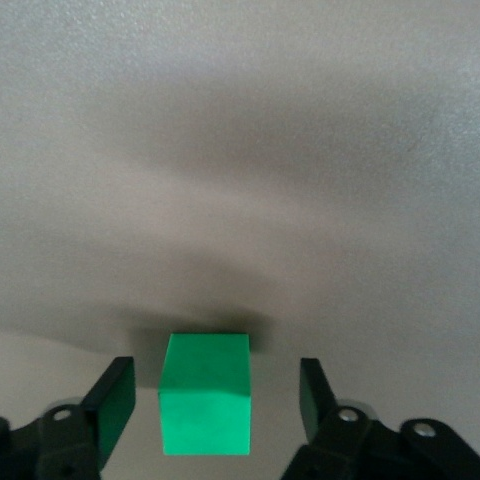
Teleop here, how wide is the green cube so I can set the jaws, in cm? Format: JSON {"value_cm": 3.2}
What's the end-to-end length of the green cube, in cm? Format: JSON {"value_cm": 4.6}
